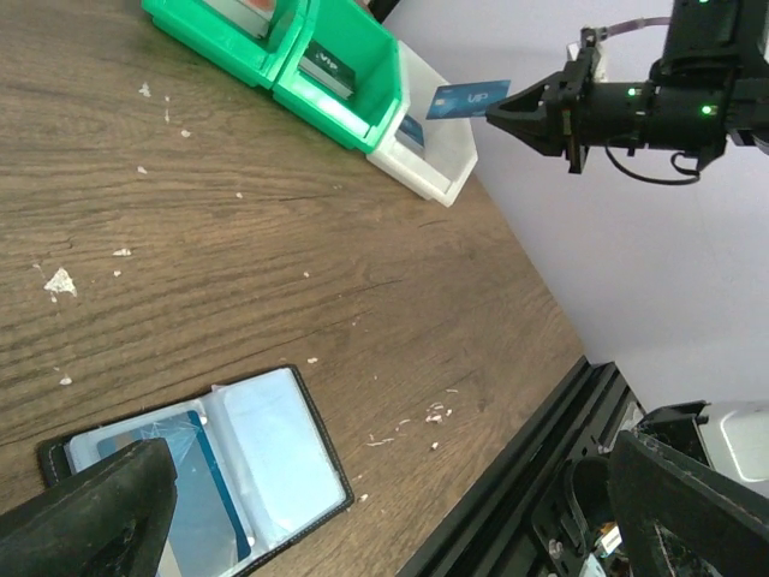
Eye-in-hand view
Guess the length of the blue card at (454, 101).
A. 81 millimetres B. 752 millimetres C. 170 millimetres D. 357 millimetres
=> A.
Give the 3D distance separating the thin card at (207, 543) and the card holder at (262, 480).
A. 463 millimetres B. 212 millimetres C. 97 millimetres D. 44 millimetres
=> D.
